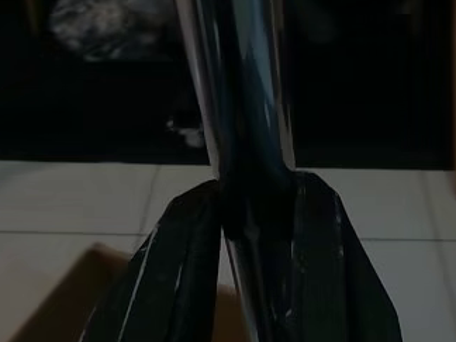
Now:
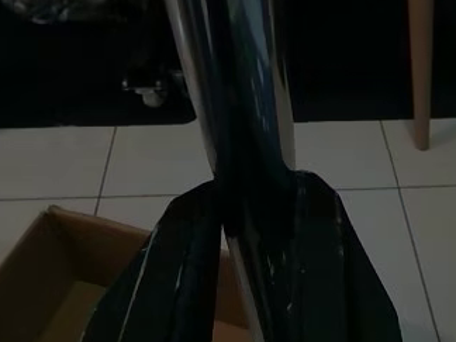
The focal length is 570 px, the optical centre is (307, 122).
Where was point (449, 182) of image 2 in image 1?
out of view
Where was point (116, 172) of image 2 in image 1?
[157, 210]
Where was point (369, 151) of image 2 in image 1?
[408, 201]
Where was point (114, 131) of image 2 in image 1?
[157, 170]
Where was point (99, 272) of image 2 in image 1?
hidden
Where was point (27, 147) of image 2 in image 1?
[73, 181]
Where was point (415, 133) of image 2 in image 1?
out of view
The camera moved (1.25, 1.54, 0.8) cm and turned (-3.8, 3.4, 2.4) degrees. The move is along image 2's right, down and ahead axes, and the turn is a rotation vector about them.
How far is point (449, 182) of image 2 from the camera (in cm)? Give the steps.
Match in image 1: out of view, so can't triangulate
Depth by eye ≈ 101.4 cm
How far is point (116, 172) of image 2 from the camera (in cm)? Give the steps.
Match in image 1: (157, 210)
Lens distortion: small
Corrected for the turn = (157, 210) rotated by (3.8, -3.4, -2.4) degrees = (125, 180)
Disparity in x = 125 − 116 = 9 px, too small to triangulate
Depth by eye ≈ 99.7 cm
